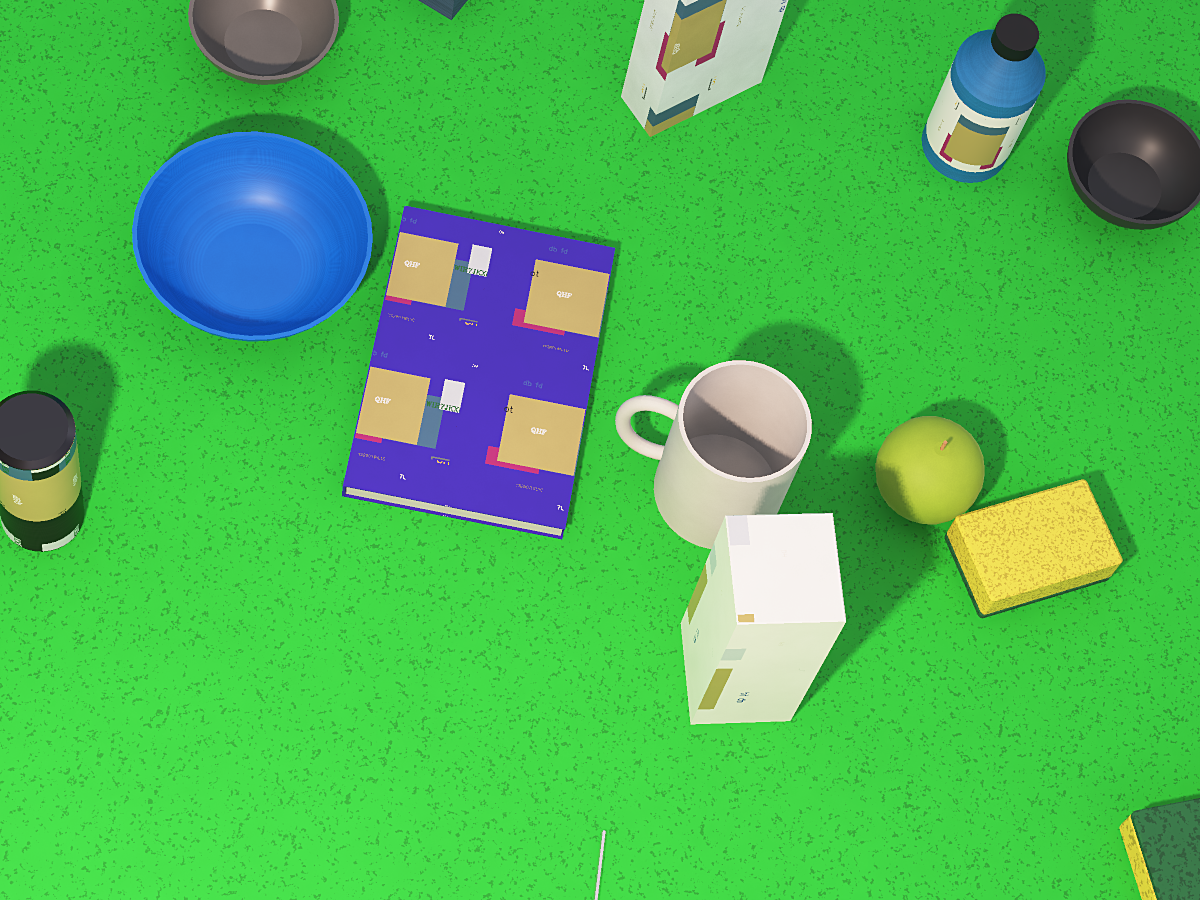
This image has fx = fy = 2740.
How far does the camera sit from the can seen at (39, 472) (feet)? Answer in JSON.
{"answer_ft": 5.4}
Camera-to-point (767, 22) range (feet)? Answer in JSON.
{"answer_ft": 6.2}
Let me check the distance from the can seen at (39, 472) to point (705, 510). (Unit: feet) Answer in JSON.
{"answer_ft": 1.4}
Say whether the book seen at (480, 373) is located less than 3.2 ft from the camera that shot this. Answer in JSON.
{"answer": false}
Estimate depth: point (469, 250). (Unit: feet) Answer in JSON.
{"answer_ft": 6.1}
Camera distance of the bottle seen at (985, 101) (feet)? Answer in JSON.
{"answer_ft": 6.2}
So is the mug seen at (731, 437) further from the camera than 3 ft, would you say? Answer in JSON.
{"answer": true}
